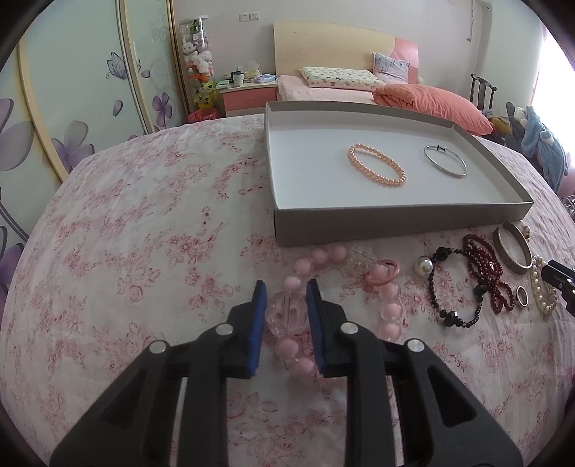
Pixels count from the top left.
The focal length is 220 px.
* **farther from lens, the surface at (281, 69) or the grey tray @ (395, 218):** surface at (281, 69)
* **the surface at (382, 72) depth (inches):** 59.7
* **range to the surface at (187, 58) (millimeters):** 1259
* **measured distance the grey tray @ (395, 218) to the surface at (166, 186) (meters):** 0.208
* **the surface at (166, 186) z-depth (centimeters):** 19.8
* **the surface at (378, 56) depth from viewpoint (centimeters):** 141.8
